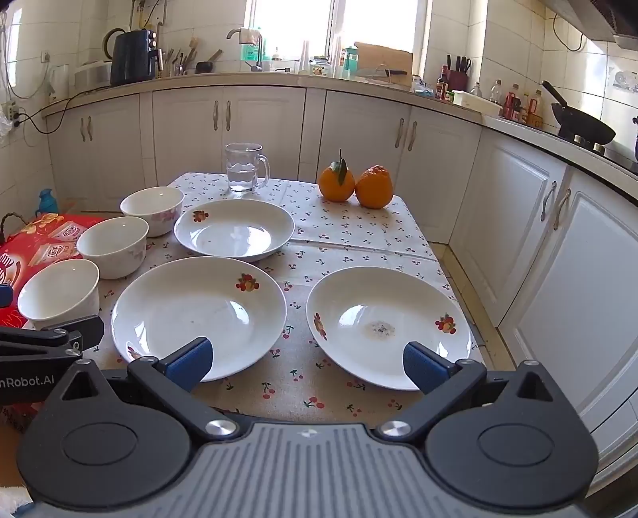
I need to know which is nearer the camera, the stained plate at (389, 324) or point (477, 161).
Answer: The closer one is the stained plate at (389, 324).
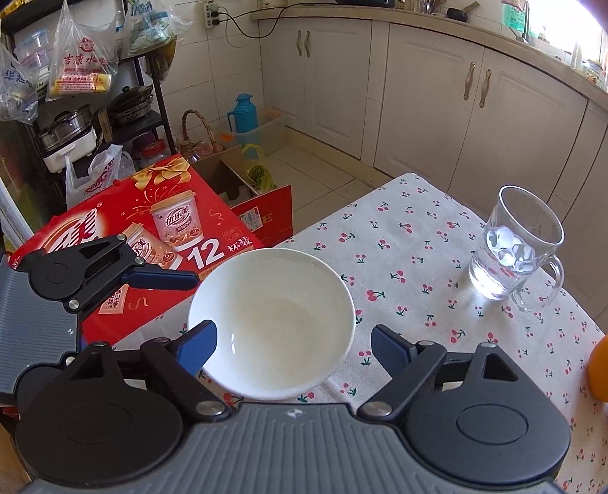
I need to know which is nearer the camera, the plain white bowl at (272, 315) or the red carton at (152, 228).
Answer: The closer one is the plain white bowl.
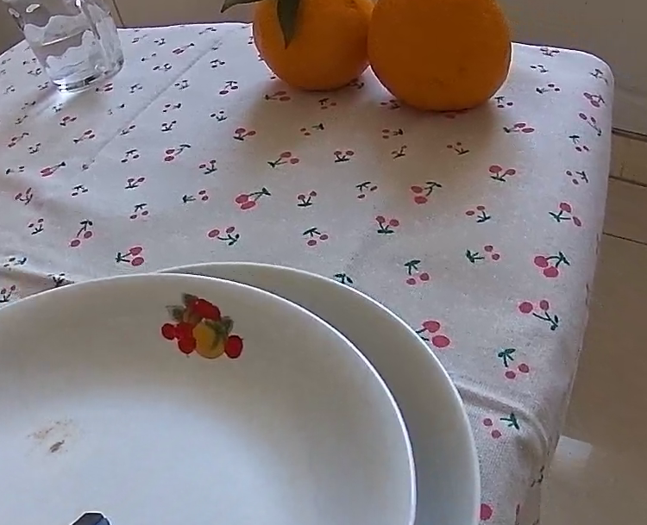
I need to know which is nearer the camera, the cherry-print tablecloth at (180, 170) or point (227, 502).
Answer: The closer one is point (227, 502).
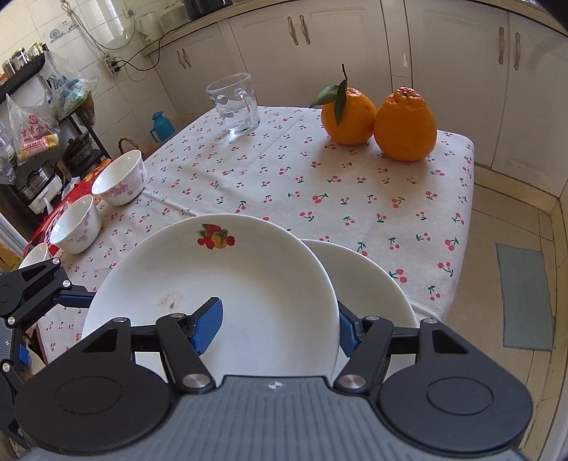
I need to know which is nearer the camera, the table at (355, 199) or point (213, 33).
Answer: The closer one is the table at (355, 199).
